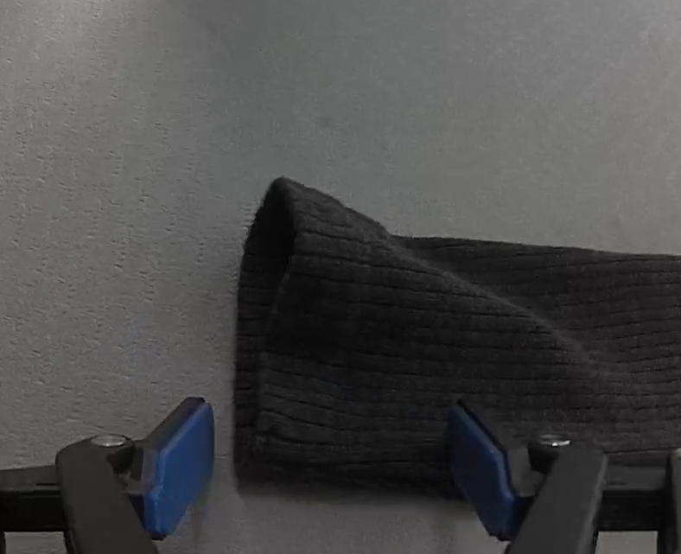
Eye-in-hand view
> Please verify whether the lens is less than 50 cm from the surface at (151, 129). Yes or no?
yes
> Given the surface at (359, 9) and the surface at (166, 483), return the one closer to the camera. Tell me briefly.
The surface at (166, 483) is nearer.
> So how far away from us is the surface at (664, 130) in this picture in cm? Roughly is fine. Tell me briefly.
Looks like 28 cm.
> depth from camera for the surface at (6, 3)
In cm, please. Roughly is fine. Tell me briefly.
Approximately 21 cm.
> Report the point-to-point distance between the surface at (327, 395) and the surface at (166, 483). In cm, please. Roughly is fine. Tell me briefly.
approx 7 cm
